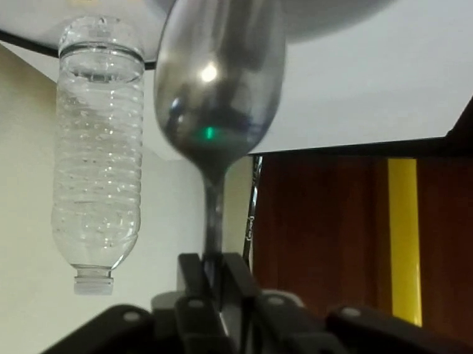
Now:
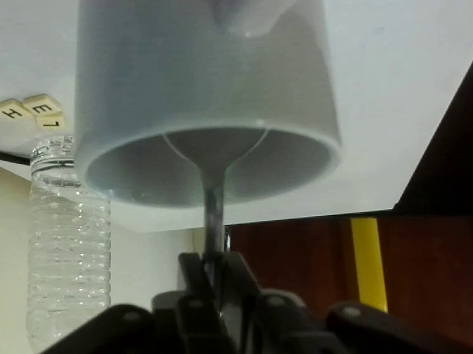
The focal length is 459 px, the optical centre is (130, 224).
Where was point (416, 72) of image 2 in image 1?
out of view
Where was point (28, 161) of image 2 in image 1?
[56, 51]
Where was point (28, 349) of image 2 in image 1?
[51, 267]
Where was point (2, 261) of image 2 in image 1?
[27, 174]
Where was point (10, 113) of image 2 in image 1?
out of view
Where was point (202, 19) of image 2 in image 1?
out of view
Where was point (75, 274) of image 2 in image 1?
[105, 166]
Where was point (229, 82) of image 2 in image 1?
out of view
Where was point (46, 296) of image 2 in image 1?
[73, 187]
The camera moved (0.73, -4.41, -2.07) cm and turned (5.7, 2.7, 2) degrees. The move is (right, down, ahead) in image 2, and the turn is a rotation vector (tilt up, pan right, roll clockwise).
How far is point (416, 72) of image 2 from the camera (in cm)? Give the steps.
In image 1: out of view, so can't triangulate
Depth ≈ 26.8 cm
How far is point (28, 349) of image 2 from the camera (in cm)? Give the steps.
In image 1: (51, 267)
Lens distortion: small
Without the rotation = (51, 267) rotated by (-5.7, -2.7, -2) degrees = (30, 317)
Parallax in y = 317 - 349 = -32 px
Pixels from centre = 317 - 224 = 93 px
Depth = (focal length × move down - pixels from centre × move ahead) / parallax = (459 × (-4.41) - 93 × (-2.07)) / (-32) = (-2024.19 - (-192.51)) / (-32) = -1831.68 / (-32) = 57.2 cm
